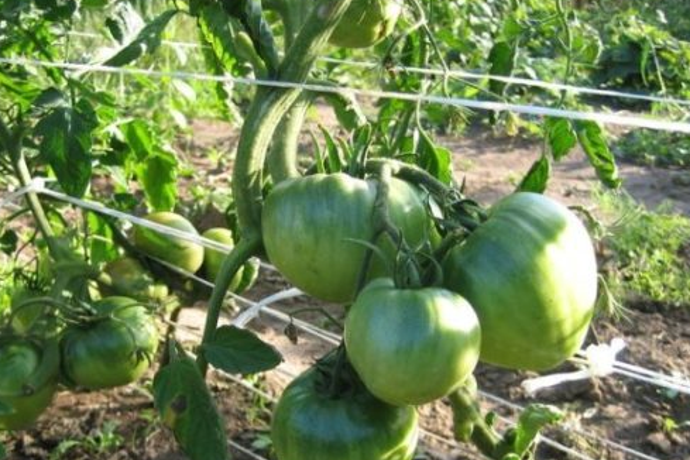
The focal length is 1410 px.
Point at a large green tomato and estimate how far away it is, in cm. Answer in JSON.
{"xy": [528, 281], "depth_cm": 73.7}
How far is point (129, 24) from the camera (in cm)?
114.0
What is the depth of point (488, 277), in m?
0.742
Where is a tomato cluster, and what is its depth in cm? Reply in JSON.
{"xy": [415, 312], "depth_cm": 70.7}
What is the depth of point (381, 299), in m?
0.720
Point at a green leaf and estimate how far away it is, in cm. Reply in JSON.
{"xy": [195, 424], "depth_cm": 84.4}
